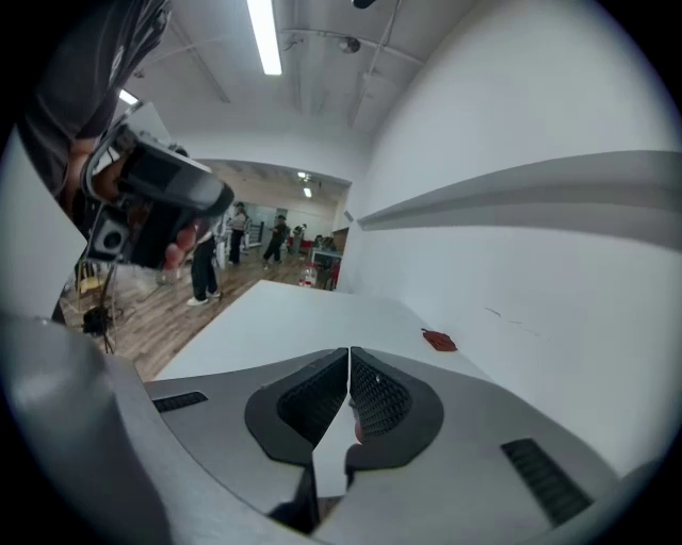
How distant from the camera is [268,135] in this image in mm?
1987

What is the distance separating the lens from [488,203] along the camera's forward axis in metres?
0.508

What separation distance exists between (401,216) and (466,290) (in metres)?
0.886

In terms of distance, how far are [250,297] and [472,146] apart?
1.146 m

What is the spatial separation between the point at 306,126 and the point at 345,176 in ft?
3.670

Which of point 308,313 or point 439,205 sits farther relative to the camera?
point 439,205

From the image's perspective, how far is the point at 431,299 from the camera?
2.684ft

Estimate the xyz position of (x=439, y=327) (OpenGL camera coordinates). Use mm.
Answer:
(479, -283, -712)

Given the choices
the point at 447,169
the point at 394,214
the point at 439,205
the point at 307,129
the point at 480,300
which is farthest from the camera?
the point at 307,129

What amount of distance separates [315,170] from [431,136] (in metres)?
1.913

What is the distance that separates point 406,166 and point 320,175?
66.88 inches

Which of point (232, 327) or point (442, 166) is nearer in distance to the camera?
point (232, 327)

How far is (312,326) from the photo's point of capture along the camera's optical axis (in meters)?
0.584

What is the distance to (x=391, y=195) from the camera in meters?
1.208

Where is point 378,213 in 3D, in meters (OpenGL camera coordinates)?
(0.355, 0.582, -1.558)

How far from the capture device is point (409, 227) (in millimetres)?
1146

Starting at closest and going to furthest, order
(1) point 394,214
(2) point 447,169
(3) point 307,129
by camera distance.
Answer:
(2) point 447,169
(1) point 394,214
(3) point 307,129

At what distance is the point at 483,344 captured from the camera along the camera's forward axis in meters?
0.462

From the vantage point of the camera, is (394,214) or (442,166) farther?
(394,214)

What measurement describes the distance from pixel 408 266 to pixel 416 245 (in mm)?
160

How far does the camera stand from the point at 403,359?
48.7cm

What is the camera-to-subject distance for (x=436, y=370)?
438 mm

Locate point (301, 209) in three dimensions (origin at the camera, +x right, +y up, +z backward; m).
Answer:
(-1.466, 2.123, -5.235)
